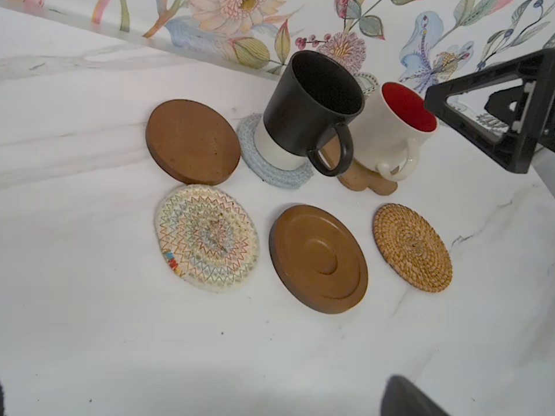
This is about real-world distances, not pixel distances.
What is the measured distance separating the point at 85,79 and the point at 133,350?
0.275 meters

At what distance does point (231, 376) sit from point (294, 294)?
0.099 m

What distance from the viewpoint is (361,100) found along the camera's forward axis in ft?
1.400

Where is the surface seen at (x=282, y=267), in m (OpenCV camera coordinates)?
(0.001, 0.052, 0.388)

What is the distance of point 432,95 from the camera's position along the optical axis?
0.304 metres

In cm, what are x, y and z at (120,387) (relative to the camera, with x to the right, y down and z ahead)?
(-11.3, 12.0, 27.0)

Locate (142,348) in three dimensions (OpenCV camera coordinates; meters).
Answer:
(-0.105, 0.100, 0.291)

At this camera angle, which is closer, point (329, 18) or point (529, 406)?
point (529, 406)

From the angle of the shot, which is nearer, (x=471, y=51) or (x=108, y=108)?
(x=108, y=108)

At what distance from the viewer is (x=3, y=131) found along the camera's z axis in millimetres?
313

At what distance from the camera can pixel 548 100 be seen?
0.241 metres

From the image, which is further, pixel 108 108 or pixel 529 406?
pixel 529 406

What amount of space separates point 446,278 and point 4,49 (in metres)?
0.551

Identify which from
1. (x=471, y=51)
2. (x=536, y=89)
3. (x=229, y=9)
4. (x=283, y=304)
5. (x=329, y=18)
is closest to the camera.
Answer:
(x=536, y=89)

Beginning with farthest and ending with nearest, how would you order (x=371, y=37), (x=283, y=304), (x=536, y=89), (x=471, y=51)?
(x=471, y=51) > (x=371, y=37) > (x=283, y=304) > (x=536, y=89)

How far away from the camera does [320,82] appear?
44.8 cm

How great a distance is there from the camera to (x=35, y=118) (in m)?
0.335

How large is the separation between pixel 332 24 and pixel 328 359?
1.408 feet

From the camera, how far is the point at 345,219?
0.487 meters

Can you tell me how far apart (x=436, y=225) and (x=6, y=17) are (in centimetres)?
58.3

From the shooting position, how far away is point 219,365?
1.043ft

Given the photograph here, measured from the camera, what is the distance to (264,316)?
1.187ft
